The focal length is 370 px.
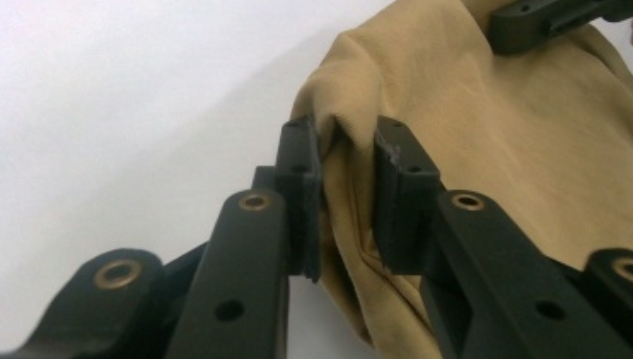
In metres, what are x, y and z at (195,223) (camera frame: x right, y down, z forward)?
(-0.051, 0.018, 0.155)

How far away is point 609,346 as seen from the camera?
0.044 m

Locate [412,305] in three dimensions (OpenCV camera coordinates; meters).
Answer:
(0.027, 0.036, 0.106)

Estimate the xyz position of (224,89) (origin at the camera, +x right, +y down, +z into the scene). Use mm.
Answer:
(-48, -47, 193)

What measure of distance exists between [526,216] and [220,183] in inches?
5.33

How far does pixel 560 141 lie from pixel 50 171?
22.6 centimetres

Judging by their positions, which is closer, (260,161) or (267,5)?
(260,161)

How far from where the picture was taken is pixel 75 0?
19.8 centimetres

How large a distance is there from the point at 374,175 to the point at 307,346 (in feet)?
0.266

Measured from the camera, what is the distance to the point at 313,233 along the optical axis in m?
0.086

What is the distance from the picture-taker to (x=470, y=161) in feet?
0.531

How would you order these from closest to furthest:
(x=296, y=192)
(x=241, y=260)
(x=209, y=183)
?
(x=241, y=260)
(x=296, y=192)
(x=209, y=183)

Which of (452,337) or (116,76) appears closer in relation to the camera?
(452,337)

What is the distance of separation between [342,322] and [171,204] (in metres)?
0.086

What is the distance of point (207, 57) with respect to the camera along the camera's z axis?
0.661 feet

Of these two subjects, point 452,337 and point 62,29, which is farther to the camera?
point 62,29

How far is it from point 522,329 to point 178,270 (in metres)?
0.060

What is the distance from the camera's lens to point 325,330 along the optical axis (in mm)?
147

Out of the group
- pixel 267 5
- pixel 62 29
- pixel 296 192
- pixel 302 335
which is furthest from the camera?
pixel 267 5

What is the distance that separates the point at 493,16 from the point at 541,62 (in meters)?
0.044

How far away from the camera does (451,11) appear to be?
0.144 m

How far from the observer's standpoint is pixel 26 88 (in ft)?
0.546

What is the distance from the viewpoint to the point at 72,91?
0.172 meters
